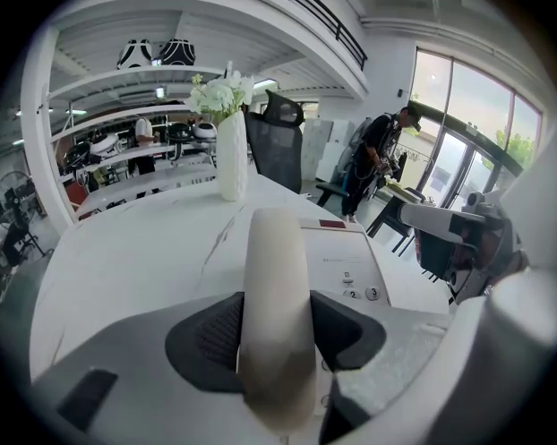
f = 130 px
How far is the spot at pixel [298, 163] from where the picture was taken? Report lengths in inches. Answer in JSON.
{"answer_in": 35.4}
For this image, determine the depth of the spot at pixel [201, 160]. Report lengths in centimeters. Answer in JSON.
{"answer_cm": 186.8}
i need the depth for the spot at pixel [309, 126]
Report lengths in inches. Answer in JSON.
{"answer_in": 123.6}
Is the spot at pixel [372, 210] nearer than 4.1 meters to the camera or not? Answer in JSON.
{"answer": true}
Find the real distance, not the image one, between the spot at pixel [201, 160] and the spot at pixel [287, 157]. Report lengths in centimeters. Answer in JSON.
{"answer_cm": 177.3}
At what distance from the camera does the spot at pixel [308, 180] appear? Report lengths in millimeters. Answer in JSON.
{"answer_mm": 3665}
